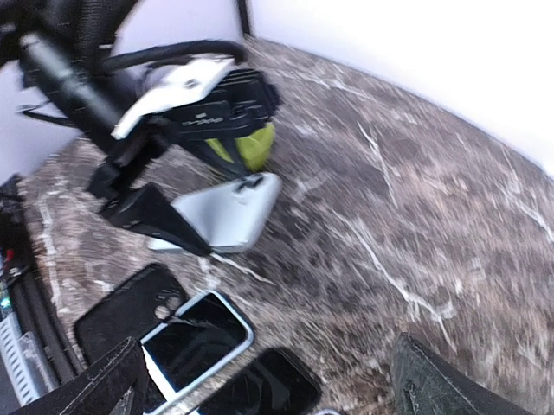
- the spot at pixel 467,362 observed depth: 240 millimeters
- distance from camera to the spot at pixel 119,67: 155 millimeters
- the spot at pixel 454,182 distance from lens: 381 millimeters
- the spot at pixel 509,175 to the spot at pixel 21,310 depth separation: 65 millimeters
